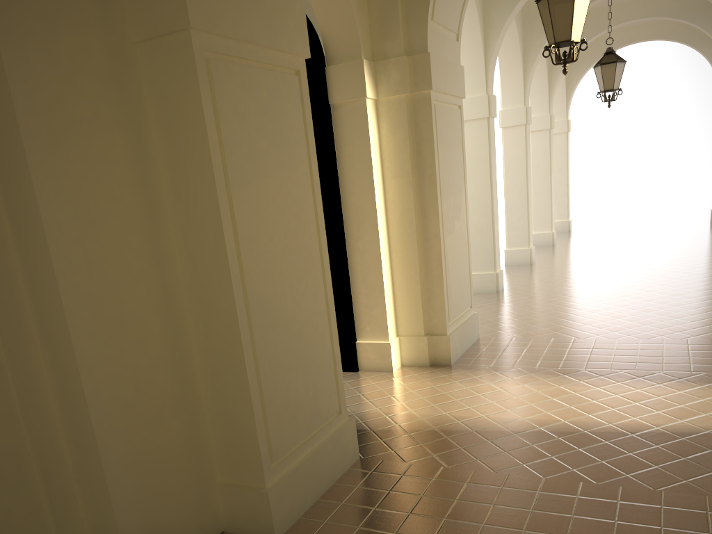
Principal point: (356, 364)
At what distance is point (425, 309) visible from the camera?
8481 millimetres

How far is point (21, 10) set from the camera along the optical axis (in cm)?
324

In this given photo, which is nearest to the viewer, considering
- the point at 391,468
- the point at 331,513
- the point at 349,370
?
the point at 331,513

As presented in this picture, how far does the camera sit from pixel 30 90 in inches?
130

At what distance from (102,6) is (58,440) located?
2.69 meters

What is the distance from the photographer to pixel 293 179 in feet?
15.9

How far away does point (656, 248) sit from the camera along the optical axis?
16.7m

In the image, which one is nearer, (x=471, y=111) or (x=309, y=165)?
(x=309, y=165)

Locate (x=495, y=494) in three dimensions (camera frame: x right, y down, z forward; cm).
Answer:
(115, 107, 500)

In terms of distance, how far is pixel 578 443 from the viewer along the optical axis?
574 cm

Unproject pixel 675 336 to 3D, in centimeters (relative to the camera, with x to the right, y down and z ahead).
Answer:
(456, -40, 869)

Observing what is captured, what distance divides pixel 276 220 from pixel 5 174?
1831 millimetres

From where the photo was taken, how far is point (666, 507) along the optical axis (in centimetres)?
455

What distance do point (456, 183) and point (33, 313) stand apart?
6.41 metres

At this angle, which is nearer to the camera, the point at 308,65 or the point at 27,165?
the point at 27,165

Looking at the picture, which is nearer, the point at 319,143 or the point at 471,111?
the point at 319,143

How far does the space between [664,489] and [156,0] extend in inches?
196

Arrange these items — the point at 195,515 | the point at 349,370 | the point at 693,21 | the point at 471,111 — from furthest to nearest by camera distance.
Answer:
the point at 693,21 → the point at 471,111 → the point at 349,370 → the point at 195,515

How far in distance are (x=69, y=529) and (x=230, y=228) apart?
224 cm

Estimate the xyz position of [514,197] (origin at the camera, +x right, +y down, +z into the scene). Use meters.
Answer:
(4.22, -4.43, 16.16)

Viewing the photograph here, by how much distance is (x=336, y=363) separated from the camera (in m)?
5.58

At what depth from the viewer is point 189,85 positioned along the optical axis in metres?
3.87

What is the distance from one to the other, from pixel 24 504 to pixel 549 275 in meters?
13.0
